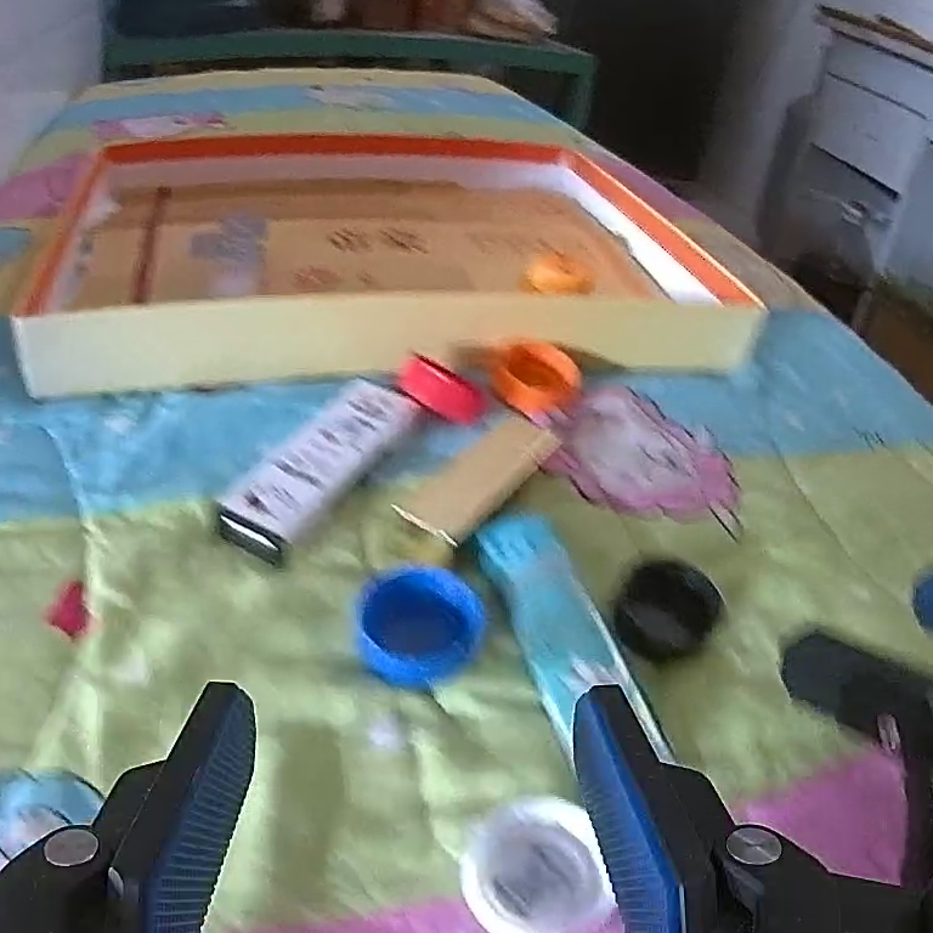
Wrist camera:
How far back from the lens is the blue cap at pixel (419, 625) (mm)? ~191 mm
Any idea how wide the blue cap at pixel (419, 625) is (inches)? ~1.3 in
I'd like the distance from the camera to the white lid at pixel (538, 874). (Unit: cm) ~14.5 cm
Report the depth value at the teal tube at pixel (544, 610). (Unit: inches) ~7.4 in
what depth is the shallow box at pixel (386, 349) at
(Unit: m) ~0.268 m
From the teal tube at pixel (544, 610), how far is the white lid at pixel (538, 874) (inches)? ~2.7 in
